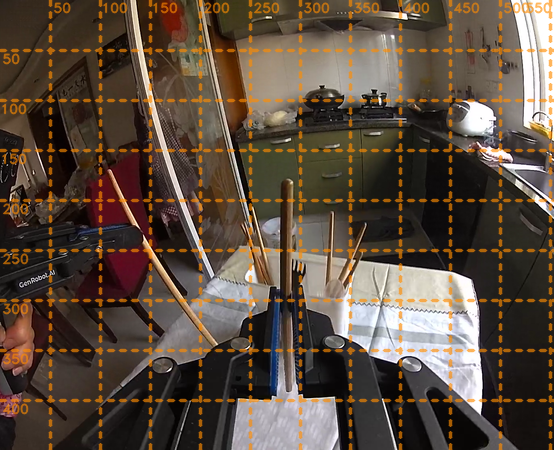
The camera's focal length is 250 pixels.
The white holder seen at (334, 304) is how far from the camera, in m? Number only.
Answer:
0.28
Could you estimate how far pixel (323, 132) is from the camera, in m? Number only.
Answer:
1.61
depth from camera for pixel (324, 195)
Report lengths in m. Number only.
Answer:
1.89
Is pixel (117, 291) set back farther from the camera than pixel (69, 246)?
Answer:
yes
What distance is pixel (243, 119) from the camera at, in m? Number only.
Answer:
1.97
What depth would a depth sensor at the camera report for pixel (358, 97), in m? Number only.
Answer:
1.91
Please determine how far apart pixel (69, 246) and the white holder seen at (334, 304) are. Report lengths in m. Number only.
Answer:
0.27
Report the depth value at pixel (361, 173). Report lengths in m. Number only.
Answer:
1.74
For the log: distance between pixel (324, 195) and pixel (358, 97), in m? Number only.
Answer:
0.96
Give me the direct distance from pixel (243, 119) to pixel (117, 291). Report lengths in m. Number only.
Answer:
1.63
